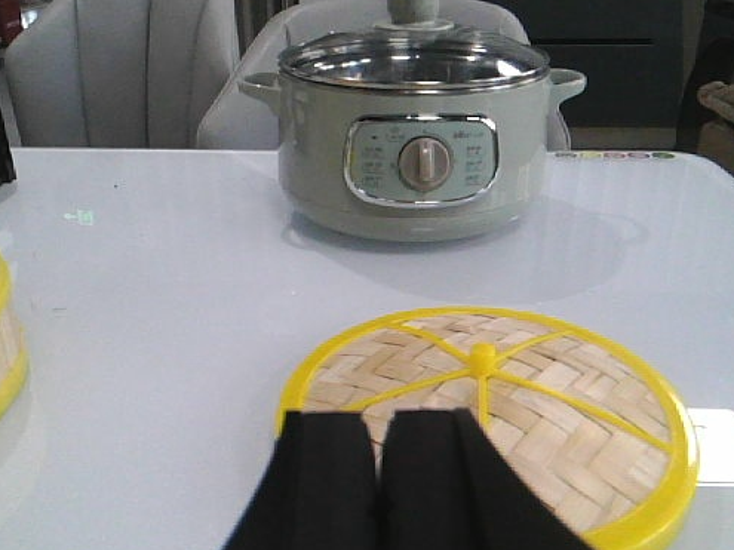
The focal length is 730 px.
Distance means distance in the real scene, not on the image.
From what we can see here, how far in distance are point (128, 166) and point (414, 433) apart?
0.780 metres

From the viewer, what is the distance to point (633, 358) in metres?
0.432

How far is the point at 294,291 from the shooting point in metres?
0.552

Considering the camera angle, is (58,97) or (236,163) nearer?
(236,163)

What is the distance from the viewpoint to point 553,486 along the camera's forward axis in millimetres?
326

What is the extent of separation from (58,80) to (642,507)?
1467 mm

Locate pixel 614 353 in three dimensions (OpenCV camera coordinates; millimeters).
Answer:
(146, 46, 433)

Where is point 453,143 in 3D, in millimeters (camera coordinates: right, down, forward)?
(65, -100, 554)

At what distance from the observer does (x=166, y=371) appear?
45.7cm

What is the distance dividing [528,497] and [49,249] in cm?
60.8

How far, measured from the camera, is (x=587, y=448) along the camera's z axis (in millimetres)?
346

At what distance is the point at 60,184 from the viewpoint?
0.769 meters

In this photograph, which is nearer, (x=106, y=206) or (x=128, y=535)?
(x=128, y=535)

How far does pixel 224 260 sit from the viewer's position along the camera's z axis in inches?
23.76

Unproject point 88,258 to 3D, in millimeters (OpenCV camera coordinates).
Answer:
(-231, -14, 608)

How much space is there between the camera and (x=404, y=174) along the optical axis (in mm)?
558

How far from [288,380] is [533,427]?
0.528ft

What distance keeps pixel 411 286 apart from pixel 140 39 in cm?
118.1

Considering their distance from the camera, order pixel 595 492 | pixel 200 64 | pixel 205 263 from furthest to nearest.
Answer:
pixel 200 64, pixel 205 263, pixel 595 492

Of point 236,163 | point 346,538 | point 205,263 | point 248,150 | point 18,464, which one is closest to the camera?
point 346,538

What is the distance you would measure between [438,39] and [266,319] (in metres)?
0.287

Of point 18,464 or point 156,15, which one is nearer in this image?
point 18,464

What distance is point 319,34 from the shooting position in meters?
1.012
